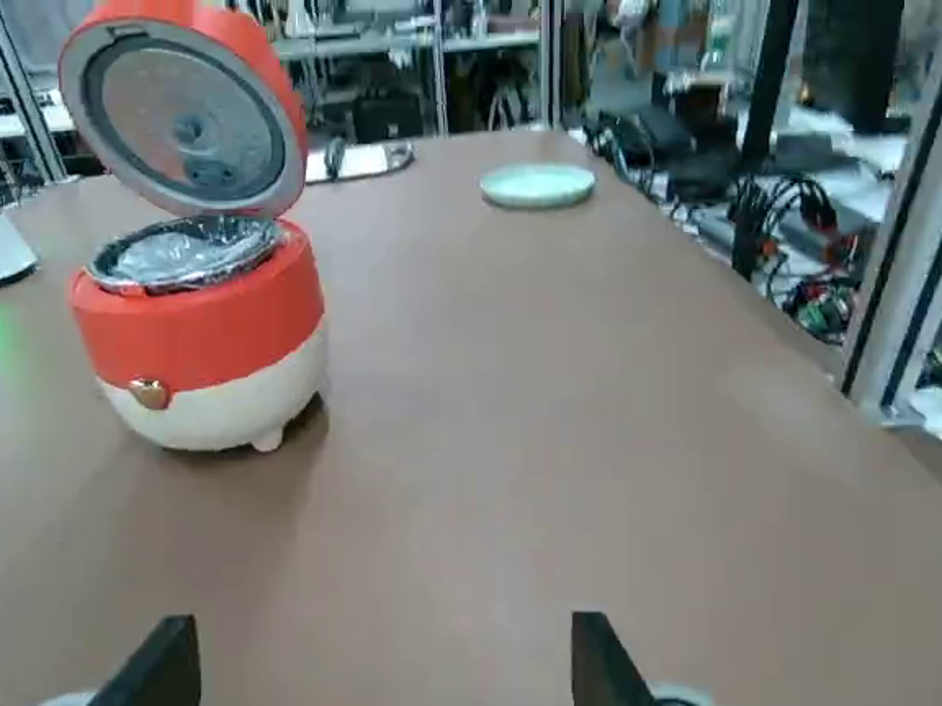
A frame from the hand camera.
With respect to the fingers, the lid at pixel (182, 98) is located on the left.
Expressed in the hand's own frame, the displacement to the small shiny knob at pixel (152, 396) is 17.9 cm to the left, 2.1 cm up and 28.0 cm forward.
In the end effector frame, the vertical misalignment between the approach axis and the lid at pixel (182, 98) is 22.8 cm up.
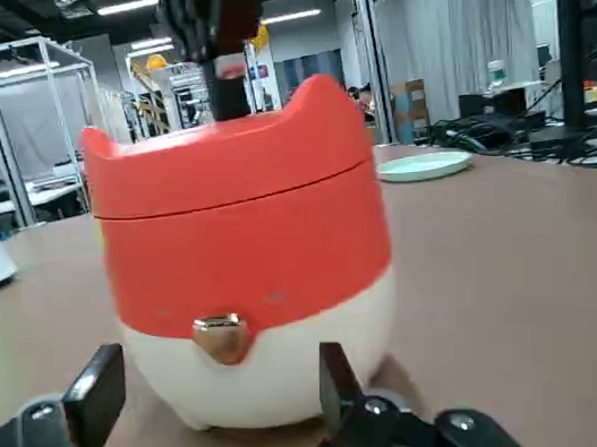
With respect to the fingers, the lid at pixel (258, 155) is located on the right.
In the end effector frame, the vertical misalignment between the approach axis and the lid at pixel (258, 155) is 7.0 cm up.
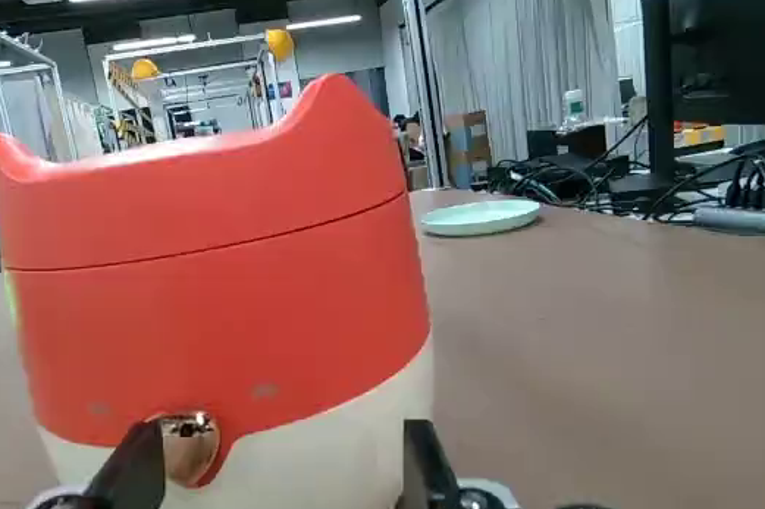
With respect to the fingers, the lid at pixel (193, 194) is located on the left.
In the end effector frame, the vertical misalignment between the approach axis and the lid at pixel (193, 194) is 6.6 cm up.
